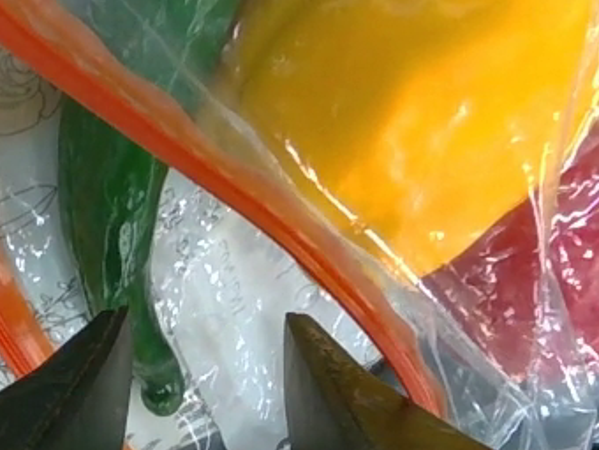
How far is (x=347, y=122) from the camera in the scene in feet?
0.46

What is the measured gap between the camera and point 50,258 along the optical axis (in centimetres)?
16.6

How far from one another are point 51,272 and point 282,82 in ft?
0.23

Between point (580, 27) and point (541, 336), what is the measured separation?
77mm

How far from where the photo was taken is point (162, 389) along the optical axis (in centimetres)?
17.9

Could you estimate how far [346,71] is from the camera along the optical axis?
13.8cm

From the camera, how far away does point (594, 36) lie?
152mm

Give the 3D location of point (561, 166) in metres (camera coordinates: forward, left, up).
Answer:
(0.168, -0.055, 0.012)

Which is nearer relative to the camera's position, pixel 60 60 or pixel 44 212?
pixel 60 60

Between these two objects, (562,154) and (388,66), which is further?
(562,154)

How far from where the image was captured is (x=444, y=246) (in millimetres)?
160

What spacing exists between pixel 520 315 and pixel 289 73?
0.280ft

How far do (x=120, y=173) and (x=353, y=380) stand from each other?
6.7cm

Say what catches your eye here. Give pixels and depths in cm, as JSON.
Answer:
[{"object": "green pepper", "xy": [143, 67], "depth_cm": 13.9}]

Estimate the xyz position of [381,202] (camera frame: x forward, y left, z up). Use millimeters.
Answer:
(146, -15, 4)

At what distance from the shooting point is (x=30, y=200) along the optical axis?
0.16 m

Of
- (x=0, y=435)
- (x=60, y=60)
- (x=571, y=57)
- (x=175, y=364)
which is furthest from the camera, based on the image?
(x=175, y=364)

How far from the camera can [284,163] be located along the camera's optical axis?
143 mm
